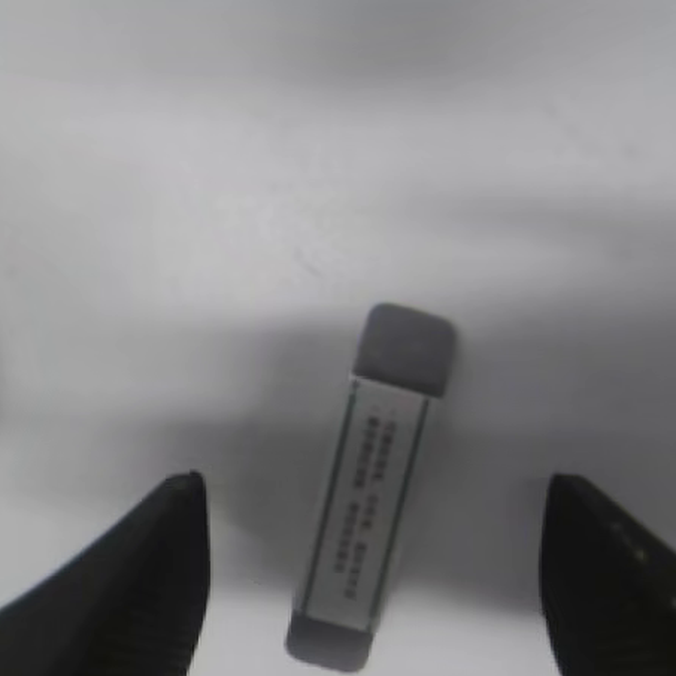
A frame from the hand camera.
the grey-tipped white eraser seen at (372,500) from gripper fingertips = 7 mm
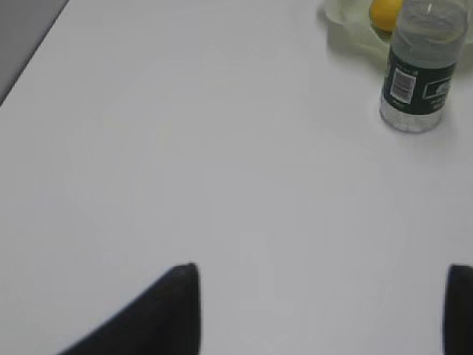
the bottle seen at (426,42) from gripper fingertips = 334 mm
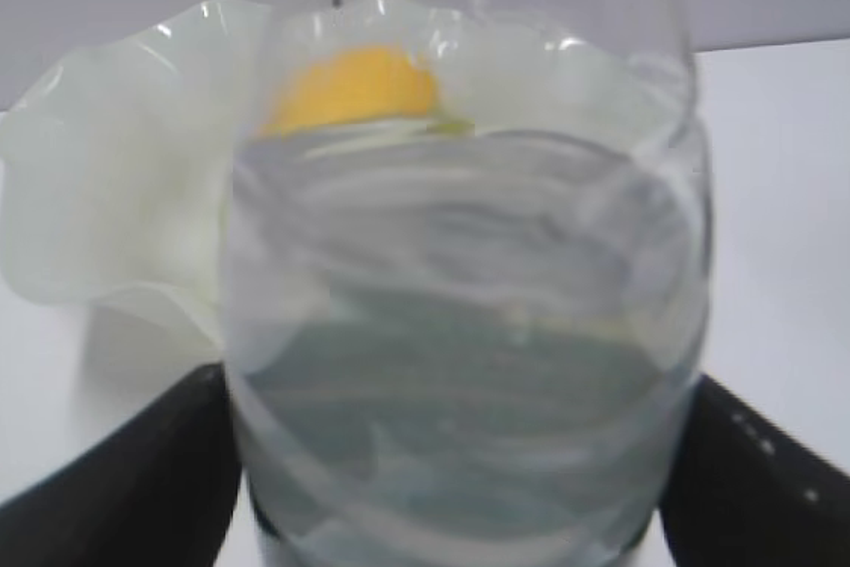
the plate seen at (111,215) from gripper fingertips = 152 mm
